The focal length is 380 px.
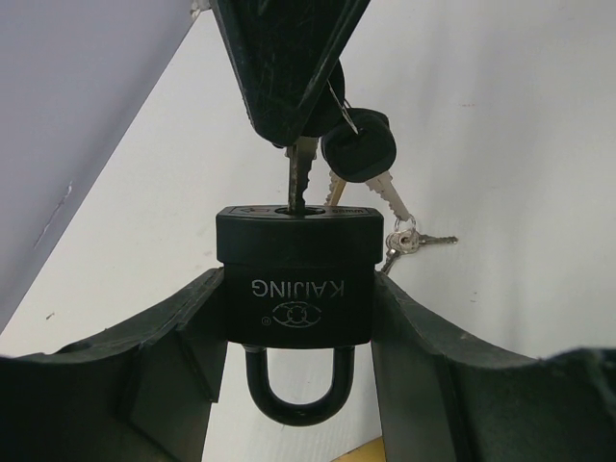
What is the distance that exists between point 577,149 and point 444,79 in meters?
0.143

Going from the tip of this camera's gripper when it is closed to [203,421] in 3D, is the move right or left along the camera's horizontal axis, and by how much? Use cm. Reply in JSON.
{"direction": "left", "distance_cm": 2.7}

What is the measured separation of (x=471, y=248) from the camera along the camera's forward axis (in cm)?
27.5

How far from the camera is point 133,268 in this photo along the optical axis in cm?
40.9

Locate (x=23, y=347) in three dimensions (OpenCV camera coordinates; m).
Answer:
(-0.322, 0.126, 0.415)

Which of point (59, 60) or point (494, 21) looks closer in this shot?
point (494, 21)

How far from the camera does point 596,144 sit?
0.276 meters

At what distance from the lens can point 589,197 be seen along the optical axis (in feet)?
0.853

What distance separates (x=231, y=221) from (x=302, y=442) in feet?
0.643

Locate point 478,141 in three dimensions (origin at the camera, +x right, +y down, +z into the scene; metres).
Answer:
(0.141, -0.079, 0.318)

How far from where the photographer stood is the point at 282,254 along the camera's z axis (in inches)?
4.81

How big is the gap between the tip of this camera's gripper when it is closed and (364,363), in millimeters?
143

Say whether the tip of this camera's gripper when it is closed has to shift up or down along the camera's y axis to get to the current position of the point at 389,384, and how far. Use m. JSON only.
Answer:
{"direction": "down", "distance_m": 0.025}

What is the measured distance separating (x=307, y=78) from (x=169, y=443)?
10.0 cm

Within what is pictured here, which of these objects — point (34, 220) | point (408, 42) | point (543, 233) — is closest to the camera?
point (543, 233)

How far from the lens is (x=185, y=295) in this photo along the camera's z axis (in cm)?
11.2

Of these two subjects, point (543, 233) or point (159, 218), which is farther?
point (159, 218)

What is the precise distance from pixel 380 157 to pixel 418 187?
0.185 m

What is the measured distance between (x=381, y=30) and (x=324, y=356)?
38.1 centimetres

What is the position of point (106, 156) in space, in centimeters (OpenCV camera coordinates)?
(-31.5, -12.0, 57.3)

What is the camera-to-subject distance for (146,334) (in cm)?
8.2

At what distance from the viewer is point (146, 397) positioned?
0.072 metres

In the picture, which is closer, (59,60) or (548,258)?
(548,258)

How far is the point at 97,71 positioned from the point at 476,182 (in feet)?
1.905

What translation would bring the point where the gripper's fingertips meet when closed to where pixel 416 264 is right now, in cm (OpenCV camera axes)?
(8.3, 0.6, 13.6)

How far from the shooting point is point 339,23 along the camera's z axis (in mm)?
104

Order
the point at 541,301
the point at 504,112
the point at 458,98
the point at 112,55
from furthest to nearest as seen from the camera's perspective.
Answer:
the point at 112,55
the point at 458,98
the point at 504,112
the point at 541,301
